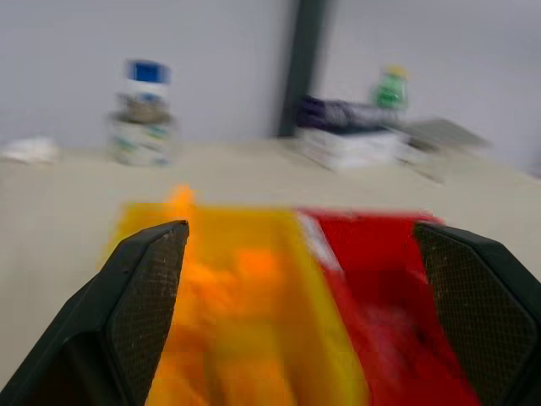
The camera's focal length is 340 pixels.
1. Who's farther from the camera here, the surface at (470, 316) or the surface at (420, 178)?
The surface at (420, 178).
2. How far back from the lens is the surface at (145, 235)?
About 8 centimetres.
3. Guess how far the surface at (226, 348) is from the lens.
About 20 centimetres.
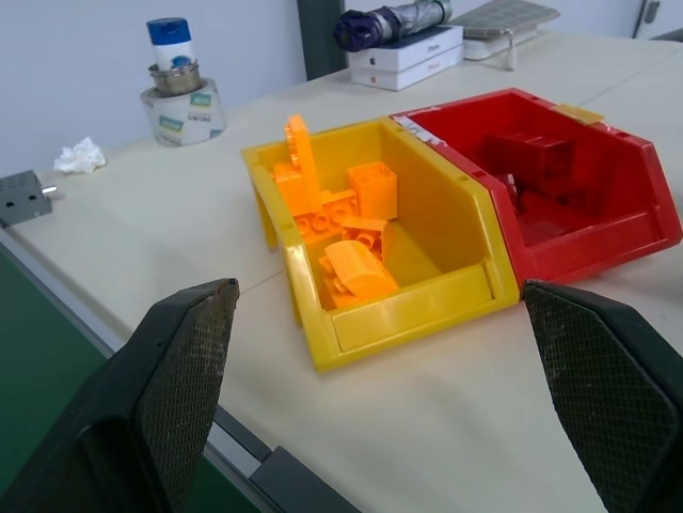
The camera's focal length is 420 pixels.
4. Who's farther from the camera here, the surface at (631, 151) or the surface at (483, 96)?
The surface at (483, 96).
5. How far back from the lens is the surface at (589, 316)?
About 8 centimetres.
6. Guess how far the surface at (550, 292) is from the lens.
About 9 centimetres.
